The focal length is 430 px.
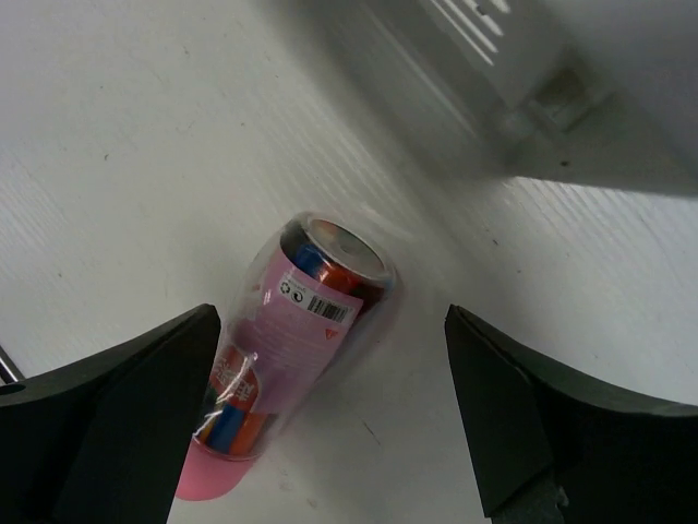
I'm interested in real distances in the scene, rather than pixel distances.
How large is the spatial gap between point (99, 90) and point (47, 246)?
0.09 meters

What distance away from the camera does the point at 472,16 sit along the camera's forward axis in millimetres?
146

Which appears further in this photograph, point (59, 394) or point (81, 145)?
point (81, 145)

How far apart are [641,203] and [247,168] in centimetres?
14.8

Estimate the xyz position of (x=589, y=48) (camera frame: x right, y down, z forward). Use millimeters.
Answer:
(79, -72, 139)

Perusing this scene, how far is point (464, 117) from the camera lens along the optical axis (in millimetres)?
153

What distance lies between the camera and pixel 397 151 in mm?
162

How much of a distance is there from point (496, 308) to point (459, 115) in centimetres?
7.3

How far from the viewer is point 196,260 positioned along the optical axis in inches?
7.68

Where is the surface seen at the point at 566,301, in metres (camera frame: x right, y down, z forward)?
(0.080, 0.012, 0.157)

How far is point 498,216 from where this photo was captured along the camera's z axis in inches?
6.19

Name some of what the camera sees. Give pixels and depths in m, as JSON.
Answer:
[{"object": "stubby pink tube", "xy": [295, 349], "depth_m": 0.141}]

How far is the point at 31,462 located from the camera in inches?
2.47

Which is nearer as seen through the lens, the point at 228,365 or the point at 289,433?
the point at 228,365

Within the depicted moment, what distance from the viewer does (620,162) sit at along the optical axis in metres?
0.14

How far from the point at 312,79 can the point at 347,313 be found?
0.305 feet

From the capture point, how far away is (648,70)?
0.447 ft

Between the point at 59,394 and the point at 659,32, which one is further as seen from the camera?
the point at 659,32
